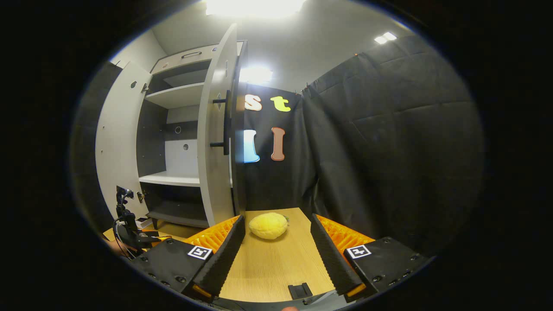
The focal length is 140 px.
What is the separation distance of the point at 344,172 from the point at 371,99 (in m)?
0.583

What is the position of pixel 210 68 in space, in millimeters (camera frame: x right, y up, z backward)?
(-134, 207, -193)

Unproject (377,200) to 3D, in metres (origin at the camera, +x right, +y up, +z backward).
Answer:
(0.601, -0.284, -0.619)

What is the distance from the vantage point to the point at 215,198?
257 millimetres

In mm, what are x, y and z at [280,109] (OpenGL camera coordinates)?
(33, 505, -1171)

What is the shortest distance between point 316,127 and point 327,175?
0.474 m

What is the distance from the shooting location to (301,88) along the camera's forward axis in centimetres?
139.1

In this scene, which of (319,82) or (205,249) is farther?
(319,82)

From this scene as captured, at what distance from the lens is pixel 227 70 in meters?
0.292

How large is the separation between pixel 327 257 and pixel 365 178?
2.704ft

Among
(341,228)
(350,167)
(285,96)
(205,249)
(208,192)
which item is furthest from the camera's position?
(285,96)

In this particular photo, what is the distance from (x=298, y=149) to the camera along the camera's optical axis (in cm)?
119.7

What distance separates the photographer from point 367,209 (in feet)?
2.247

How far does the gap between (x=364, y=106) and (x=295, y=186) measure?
88.4 centimetres

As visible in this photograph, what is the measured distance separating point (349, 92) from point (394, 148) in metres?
0.518

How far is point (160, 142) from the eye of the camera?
0.591m

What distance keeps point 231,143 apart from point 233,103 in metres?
0.151

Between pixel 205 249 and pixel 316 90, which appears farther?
pixel 316 90

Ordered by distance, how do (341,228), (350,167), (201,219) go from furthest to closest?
(350,167) → (201,219) → (341,228)

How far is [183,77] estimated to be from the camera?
0.517m

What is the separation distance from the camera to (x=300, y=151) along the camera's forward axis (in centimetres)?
119.5

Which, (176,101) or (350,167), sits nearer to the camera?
(176,101)

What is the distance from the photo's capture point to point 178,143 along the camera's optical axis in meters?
0.685
